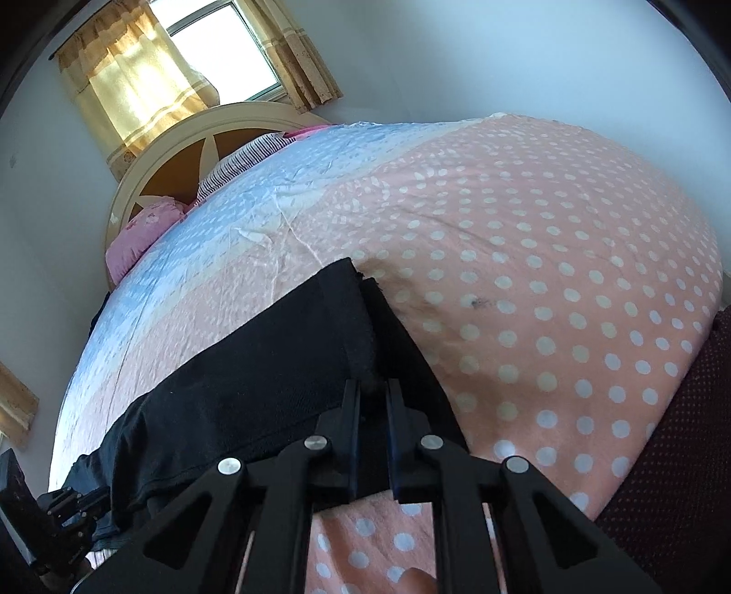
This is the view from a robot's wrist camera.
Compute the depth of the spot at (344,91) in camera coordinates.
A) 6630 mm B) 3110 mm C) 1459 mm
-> C
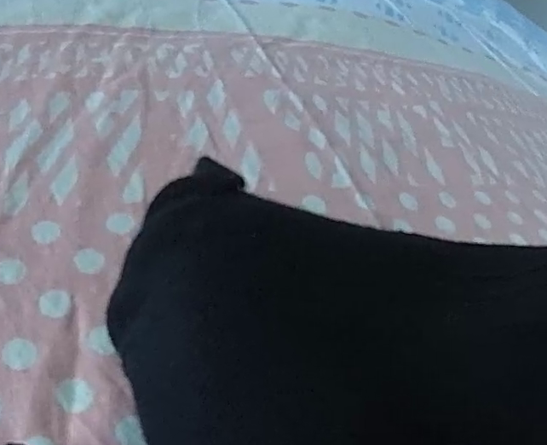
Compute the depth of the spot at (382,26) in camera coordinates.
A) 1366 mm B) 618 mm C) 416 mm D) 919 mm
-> C
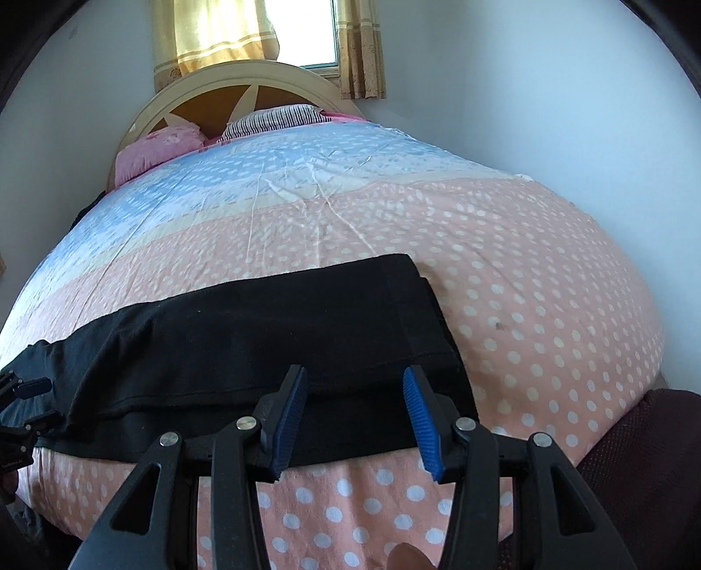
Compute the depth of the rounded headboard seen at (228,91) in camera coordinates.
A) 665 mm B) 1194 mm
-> B
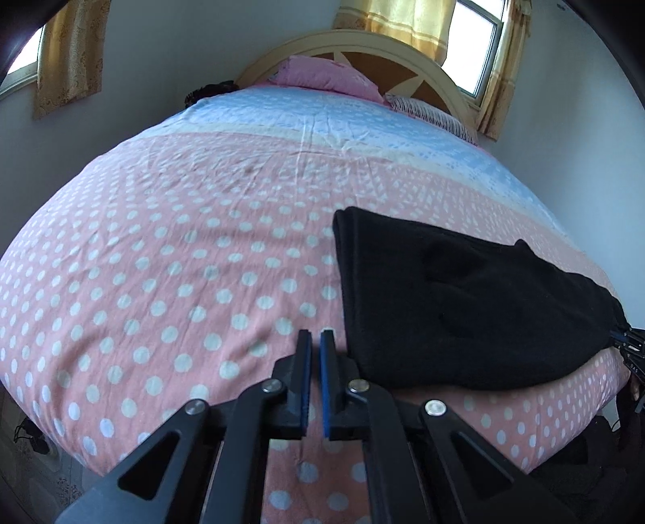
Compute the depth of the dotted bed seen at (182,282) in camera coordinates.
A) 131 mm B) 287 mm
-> A
